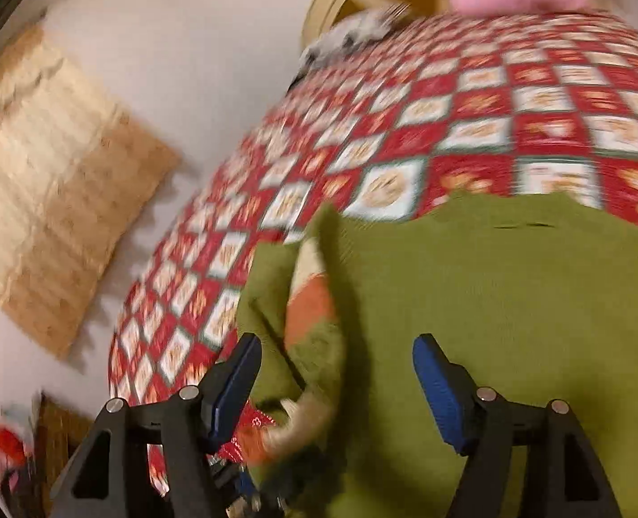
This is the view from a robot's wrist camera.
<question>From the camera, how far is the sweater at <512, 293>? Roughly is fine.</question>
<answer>roughly 150 mm</answer>
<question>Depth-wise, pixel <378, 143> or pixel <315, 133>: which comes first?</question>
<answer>pixel <378, 143></answer>
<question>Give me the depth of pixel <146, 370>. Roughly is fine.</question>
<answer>roughly 420 mm</answer>
